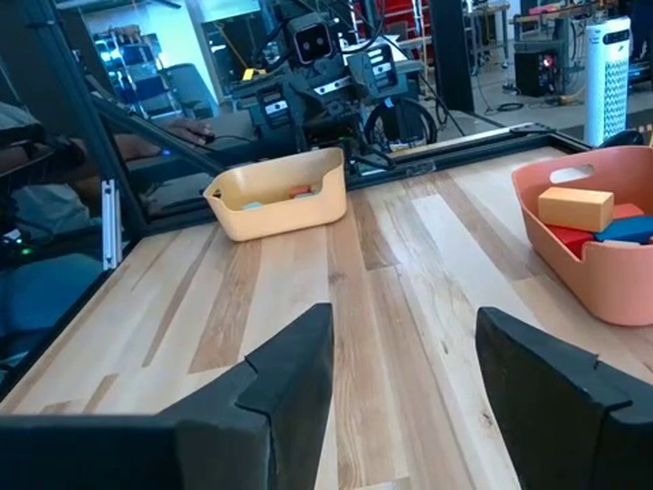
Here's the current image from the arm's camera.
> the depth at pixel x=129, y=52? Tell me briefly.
In camera coordinates, pixel x=129, y=52 has a depth of 146.1 inches.
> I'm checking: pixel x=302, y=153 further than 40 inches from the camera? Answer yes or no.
No
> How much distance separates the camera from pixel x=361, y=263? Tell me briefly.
In camera coordinates, pixel x=361, y=263 has a depth of 20.3 inches.
